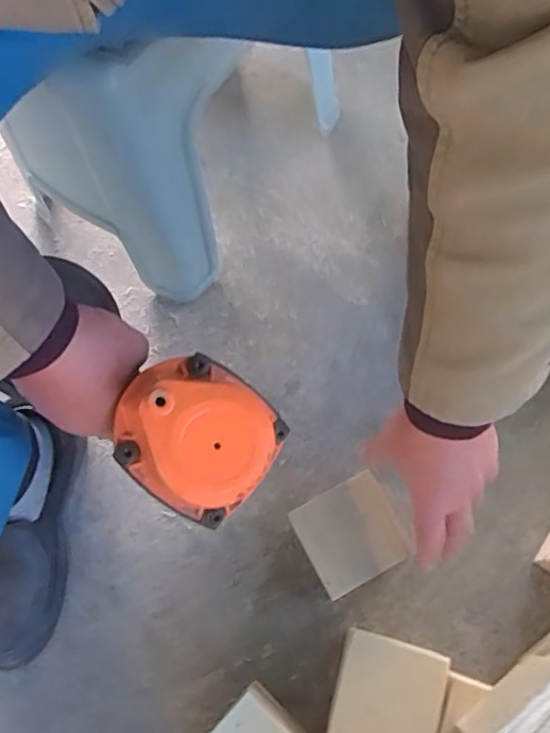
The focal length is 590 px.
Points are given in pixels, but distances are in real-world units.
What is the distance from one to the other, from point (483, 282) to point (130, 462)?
0.850 ft

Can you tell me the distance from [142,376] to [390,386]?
34.3 centimetres

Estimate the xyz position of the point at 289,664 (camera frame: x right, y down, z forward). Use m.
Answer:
(0.015, 0.309, 0.588)

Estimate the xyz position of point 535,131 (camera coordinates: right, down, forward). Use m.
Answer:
(0.107, -0.096, 0.248)

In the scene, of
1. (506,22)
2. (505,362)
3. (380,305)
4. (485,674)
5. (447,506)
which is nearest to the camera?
(506,22)

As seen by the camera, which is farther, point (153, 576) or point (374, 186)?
point (374, 186)

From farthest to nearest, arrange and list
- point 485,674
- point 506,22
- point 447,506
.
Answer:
1. point 485,674
2. point 447,506
3. point 506,22

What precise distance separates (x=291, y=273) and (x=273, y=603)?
38.6 cm

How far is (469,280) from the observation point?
1.093ft

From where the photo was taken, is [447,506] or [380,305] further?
[380,305]

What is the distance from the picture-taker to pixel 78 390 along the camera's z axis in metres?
0.410

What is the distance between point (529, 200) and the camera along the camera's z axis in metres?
0.281

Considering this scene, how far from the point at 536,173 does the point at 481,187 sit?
0.030m

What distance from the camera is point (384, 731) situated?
498mm

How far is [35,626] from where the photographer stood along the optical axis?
22.97 inches

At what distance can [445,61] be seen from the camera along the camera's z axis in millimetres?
241

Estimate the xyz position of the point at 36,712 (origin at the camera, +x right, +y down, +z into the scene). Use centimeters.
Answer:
(-24.2, 35.1, 58.2)

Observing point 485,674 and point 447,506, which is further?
point 485,674

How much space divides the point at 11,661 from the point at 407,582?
16.08 inches

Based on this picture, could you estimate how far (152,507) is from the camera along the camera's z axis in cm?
64.7

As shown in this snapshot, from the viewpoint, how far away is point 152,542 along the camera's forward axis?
0.632 metres

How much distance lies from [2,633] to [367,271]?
55.5 cm

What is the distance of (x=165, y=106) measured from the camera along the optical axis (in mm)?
544
